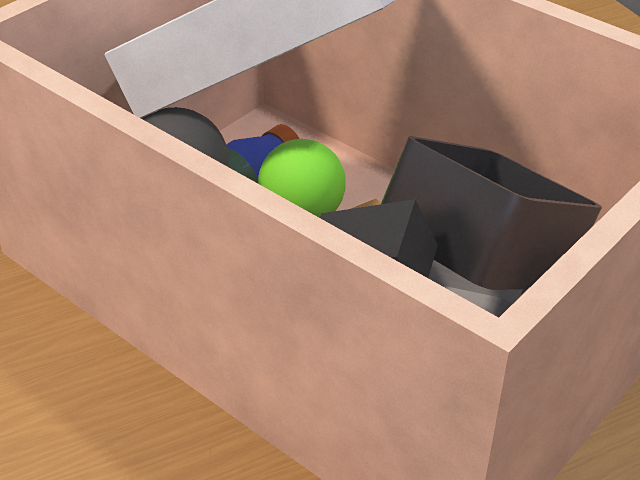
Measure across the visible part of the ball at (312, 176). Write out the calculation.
Actual size ≈ 5.3 cm
Edge pixels: (270, 153), (343, 193)
Size in pixels = √((343 − 270)² + (193 − 153)²) = 83 px
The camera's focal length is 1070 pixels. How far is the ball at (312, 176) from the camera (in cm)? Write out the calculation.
Depth = focal length × actual size / size in pixels = 1070 × 5.3 / 83 = 68.3 cm
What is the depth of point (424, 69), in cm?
72.6
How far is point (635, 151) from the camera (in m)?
0.646
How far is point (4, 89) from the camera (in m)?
0.605
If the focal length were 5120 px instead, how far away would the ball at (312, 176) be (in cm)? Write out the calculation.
Depth = focal length × actual size / size in pixels = 5120 × 5.3 / 83 = 326.9 cm
